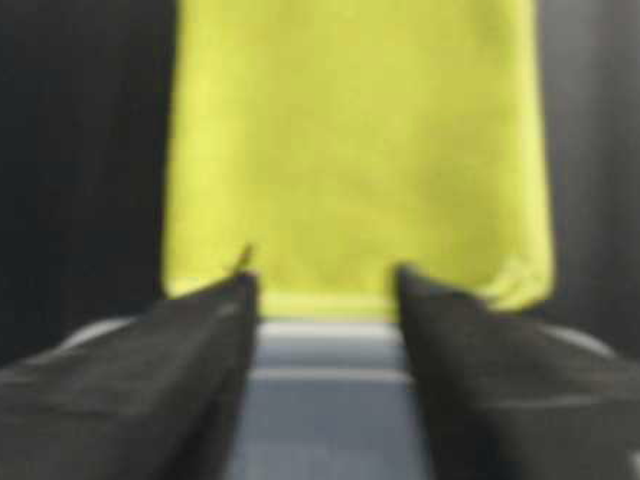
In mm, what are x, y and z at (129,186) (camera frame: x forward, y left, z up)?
(401, 83, 23)

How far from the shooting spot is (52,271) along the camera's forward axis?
0.392 m

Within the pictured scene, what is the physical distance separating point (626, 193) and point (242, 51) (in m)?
0.178

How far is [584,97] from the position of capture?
0.412 m

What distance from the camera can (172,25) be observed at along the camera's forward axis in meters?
0.419

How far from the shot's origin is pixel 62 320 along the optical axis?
1.268 ft

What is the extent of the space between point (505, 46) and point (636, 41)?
0.078 m

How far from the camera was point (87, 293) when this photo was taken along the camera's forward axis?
0.389 m

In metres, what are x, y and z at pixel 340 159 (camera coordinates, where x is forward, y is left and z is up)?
(0.373, -0.009, 0.033)

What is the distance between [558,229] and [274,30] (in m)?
0.149

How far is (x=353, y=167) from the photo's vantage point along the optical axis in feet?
1.221

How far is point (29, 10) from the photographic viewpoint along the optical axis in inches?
16.58

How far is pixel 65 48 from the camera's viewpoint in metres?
0.417

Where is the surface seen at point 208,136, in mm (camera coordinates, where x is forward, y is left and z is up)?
(377, 46, 42)

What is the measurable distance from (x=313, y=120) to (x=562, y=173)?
0.376 feet

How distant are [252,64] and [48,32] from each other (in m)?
0.103

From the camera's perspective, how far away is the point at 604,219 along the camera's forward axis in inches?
15.65

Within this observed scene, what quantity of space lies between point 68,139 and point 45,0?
6.8 centimetres
